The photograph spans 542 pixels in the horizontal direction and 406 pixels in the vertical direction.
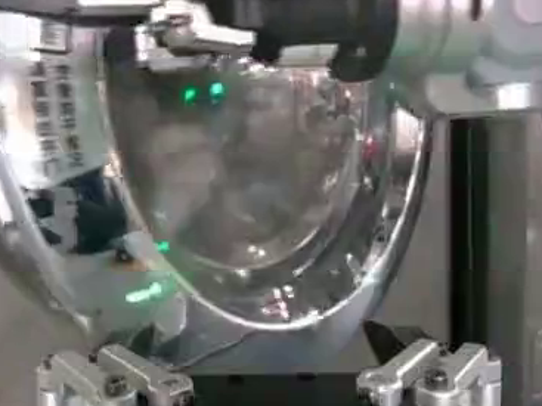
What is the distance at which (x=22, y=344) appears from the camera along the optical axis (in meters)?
0.448

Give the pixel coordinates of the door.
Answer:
(256, 163)

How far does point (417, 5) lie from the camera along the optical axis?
0.845ft

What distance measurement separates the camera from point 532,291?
2.347 ft

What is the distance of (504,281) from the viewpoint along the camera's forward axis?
693 mm

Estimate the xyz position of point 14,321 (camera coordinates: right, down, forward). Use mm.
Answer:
(-245, 112, 445)

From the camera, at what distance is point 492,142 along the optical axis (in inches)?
26.21

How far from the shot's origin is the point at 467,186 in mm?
671

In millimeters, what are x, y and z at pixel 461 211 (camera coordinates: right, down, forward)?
(257, 12, 677)

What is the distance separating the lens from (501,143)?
0.669 m

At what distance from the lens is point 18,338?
0.446 m
